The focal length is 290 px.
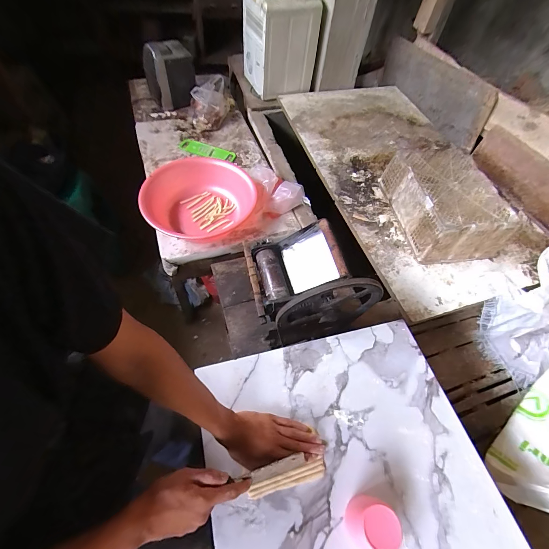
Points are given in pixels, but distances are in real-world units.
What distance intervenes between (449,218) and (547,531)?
0.844 meters

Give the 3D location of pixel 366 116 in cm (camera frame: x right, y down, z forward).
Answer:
(50.5, -87.1, 158.6)

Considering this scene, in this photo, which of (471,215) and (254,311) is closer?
(254,311)

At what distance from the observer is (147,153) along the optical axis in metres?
1.291

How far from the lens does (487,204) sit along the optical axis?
3.577 feet

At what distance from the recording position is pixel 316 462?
0.512 metres

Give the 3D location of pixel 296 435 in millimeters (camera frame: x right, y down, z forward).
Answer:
(40, 292, 522)

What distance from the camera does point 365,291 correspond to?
65.9 centimetres

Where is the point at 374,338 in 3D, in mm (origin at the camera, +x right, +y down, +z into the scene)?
(230, 147, 662)

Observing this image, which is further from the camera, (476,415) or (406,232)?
(406,232)

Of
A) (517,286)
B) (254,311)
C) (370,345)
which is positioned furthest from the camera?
(517,286)

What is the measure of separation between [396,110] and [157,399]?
1915 millimetres

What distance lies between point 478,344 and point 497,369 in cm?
9.5

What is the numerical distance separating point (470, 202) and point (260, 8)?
1.134 metres

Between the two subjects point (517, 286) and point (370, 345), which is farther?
point (517, 286)

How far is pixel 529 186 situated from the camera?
1.262m

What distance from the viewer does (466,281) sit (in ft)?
3.404

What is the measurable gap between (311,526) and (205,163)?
1.169 m

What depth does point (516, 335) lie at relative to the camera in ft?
3.547

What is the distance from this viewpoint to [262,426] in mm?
516

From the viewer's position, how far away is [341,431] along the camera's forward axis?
1.805ft

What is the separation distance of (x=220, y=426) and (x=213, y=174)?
0.977 metres

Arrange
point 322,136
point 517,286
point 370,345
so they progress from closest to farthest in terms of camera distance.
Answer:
point 370,345, point 517,286, point 322,136
